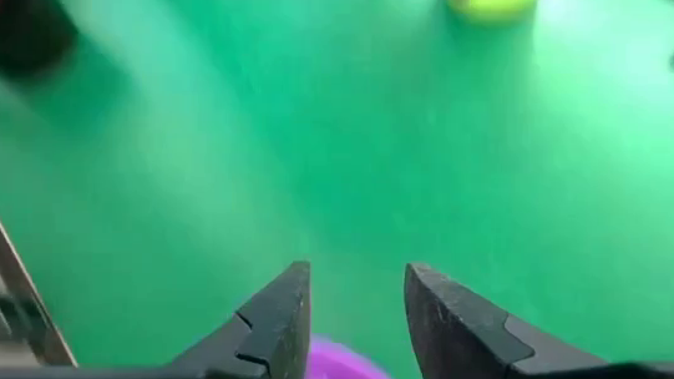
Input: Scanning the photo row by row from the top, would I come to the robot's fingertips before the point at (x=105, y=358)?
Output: Yes.
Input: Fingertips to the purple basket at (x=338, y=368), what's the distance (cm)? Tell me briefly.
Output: 12.8 centimeters.
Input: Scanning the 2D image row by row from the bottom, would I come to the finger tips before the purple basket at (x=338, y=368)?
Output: No.
